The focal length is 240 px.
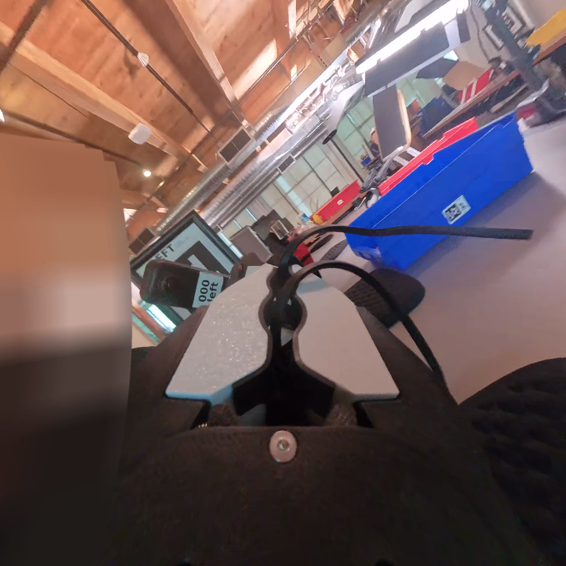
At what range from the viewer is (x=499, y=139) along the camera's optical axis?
0.380m

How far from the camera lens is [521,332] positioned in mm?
204

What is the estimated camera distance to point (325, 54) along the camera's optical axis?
4076 mm

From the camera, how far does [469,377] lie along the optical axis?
20.5 centimetres

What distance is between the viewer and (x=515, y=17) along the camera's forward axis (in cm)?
249.1

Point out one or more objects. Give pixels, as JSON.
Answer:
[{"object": "thin black cable tie", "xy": [429, 230]}]

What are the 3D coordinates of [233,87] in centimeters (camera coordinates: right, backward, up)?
(-86.5, -416.0, 341.6)

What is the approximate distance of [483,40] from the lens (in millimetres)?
2792

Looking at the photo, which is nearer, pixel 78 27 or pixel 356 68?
pixel 356 68

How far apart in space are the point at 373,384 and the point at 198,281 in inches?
8.76

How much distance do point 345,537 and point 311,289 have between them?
0.077 metres

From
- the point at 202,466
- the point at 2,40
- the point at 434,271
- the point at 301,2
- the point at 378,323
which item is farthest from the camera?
the point at 301,2

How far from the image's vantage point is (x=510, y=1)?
11.222ft

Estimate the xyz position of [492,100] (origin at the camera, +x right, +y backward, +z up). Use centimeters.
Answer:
(173.3, -196.5, 150.6)

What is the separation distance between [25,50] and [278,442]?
10.030ft

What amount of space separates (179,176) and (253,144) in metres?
1.705

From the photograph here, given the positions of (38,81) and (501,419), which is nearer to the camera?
(501,419)

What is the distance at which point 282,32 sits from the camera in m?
3.587
